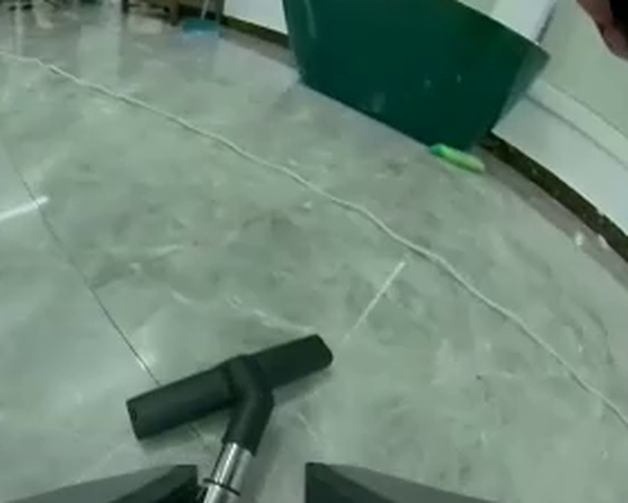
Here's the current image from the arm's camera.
- depth to the point at (198, 14): 2.275 m.
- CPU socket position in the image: CPU socket not found.
- chrome tube in view: YES.
- nozzle position in the image: (227, 382)
- camera proximity the point at (483, 472) vs the point at (391, 187): The point at (483, 472).
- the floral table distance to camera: No floral table visible.
